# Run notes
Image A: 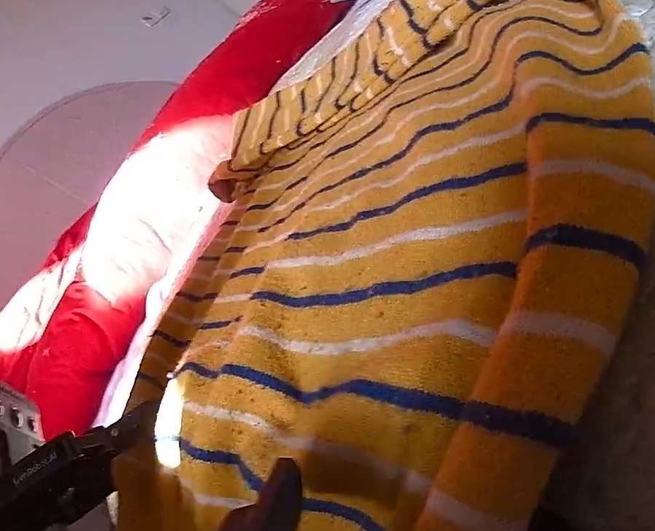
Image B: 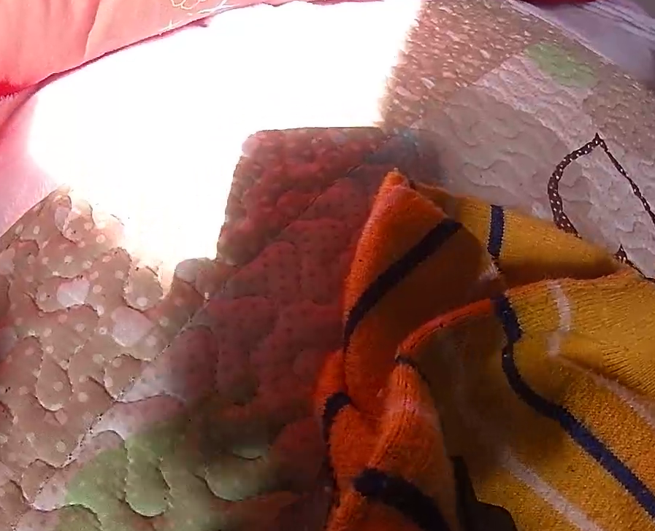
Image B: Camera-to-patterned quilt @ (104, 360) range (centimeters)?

13.3

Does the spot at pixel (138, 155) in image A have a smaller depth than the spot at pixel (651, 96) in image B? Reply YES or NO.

NO

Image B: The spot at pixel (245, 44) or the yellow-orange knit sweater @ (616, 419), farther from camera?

spot at pixel (245, 44)

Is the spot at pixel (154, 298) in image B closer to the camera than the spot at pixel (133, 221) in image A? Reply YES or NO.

YES

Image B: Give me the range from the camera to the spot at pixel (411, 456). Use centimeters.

8.4

